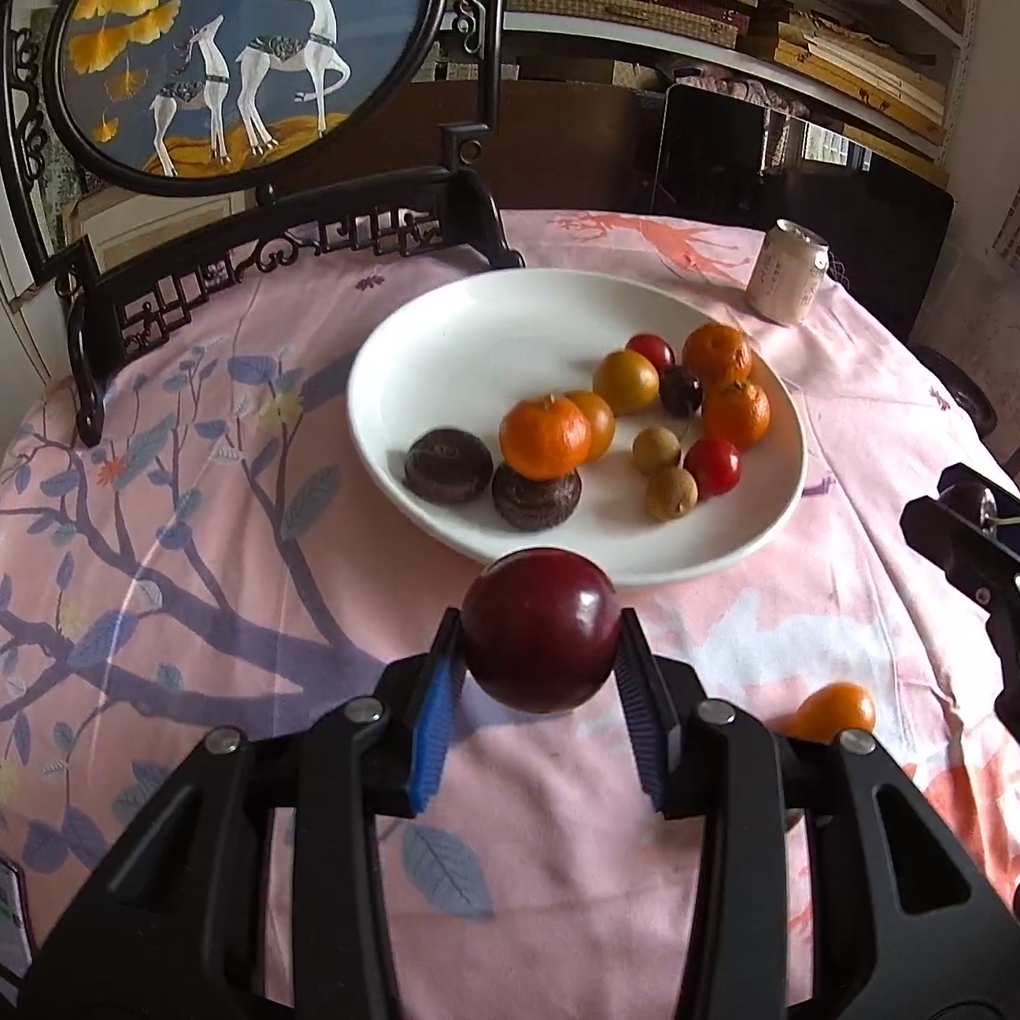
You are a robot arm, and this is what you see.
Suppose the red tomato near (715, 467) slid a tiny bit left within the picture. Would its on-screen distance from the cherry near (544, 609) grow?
no

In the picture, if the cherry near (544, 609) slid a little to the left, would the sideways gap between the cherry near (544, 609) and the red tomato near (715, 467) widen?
yes

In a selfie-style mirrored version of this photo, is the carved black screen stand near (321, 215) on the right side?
yes

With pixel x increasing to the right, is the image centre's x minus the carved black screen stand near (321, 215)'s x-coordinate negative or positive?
positive

